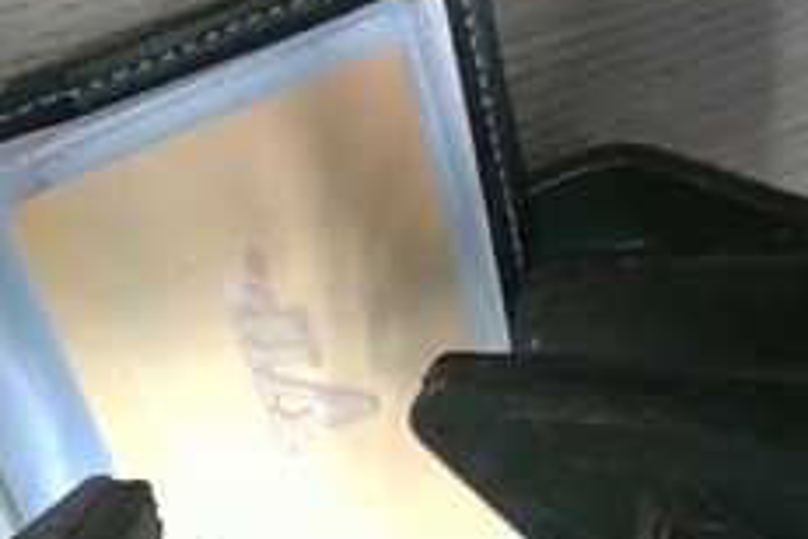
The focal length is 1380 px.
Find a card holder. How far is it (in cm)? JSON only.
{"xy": [183, 267], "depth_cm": 17.9}
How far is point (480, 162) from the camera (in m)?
0.195
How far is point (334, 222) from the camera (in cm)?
18.8
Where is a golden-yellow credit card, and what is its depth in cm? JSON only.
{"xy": [253, 295], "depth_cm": 18.6}
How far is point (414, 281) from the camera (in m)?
0.198
